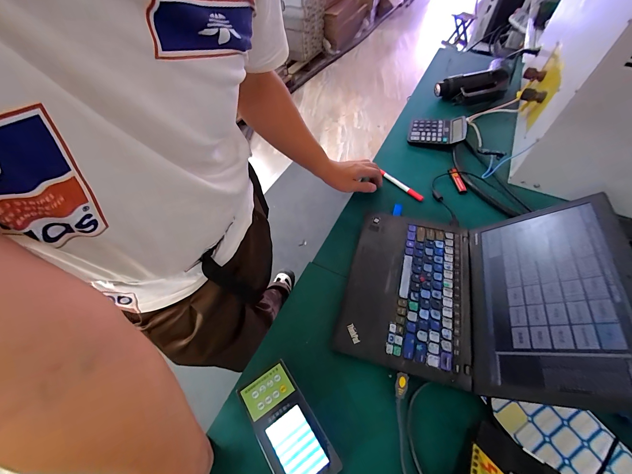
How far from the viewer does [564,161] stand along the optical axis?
0.732 m

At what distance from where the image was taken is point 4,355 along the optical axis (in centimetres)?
14.8

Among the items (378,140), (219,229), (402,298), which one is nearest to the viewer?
(219,229)

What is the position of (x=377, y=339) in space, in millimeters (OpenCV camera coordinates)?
(98, 163, 427)

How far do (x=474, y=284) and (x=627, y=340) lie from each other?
0.620 feet

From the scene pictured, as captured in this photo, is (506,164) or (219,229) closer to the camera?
(219,229)

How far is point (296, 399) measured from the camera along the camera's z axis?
0.370 meters

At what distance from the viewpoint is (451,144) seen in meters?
0.726

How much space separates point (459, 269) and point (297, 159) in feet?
1.251

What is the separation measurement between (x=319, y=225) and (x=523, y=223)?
1.184 metres

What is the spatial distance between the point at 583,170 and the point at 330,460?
0.863 meters

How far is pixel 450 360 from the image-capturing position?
0.401 metres

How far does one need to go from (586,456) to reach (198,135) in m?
0.615

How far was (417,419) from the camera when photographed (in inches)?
14.72

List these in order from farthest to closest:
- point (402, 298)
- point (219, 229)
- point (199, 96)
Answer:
point (402, 298) > point (219, 229) > point (199, 96)

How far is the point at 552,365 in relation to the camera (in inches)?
13.10

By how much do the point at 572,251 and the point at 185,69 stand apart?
21.21 inches

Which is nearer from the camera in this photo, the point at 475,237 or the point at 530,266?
the point at 530,266

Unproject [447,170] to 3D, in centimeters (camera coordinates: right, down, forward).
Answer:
(33.6, -17.0, 68.5)

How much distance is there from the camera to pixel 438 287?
0.473m

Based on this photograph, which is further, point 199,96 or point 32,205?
point 199,96

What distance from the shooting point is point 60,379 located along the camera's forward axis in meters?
0.166

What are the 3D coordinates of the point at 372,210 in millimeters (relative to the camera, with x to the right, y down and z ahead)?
(128, -59, 605)
